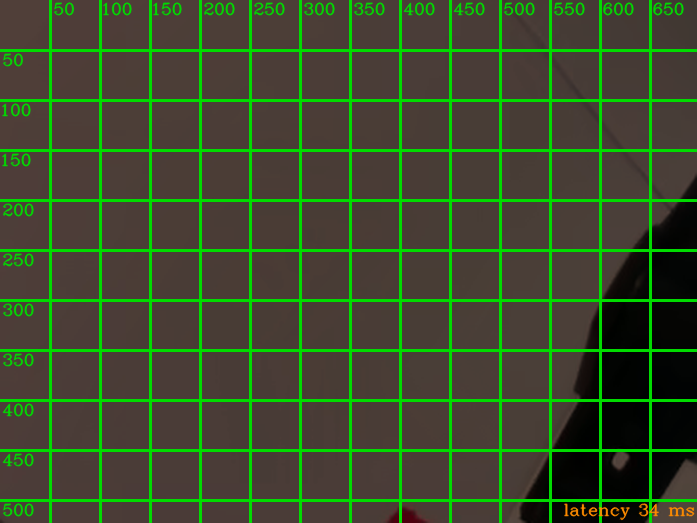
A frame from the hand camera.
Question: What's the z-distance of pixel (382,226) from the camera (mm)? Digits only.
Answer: 512

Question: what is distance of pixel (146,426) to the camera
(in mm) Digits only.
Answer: 427

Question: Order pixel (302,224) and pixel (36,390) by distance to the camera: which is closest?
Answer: pixel (36,390)

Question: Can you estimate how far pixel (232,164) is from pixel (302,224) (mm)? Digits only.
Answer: 37

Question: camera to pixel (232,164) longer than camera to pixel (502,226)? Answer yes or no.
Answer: no

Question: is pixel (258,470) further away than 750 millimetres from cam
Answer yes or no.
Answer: no

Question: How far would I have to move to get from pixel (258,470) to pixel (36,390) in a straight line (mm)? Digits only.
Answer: 88

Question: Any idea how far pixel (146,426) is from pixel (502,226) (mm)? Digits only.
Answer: 202

